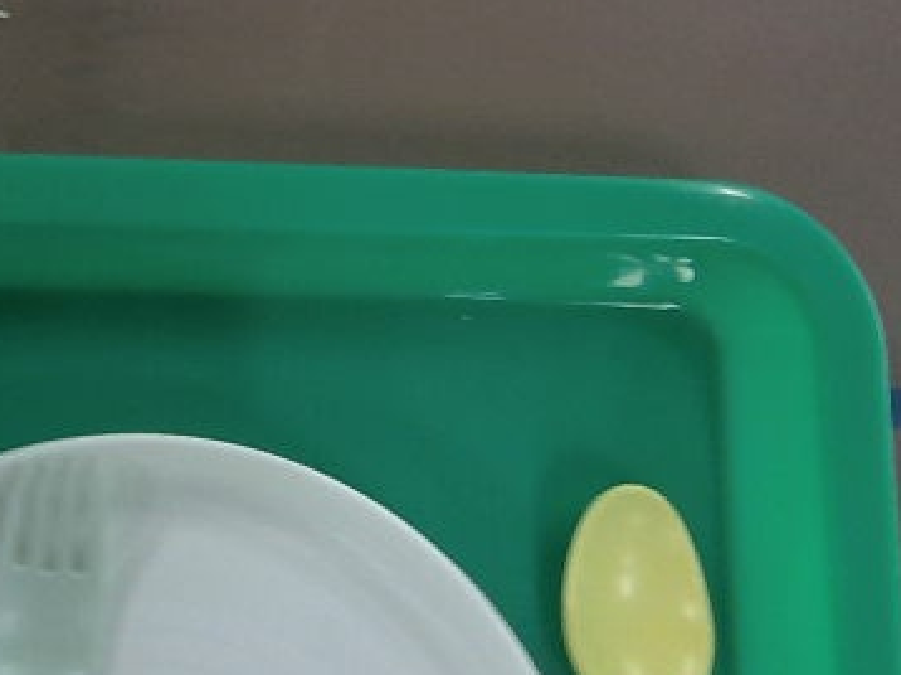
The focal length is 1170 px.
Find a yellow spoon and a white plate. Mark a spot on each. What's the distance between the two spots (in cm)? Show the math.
Yellow spoon: pixel (637, 620), depth ~ 24.9 cm
White plate: pixel (313, 671), depth ~ 24.2 cm
Offset in the image plane ~ 6.9 cm
Depth offset = 24.9 - 24.2 = 0.7 cm
Straight-line distance = sqrt(offset in the image plane**2 + depth offset**2) = sqrt(6.9**2 + 0.7**2) = 6.9 cm
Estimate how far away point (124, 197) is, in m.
0.22
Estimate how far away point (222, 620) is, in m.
0.24
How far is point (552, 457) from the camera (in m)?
0.26
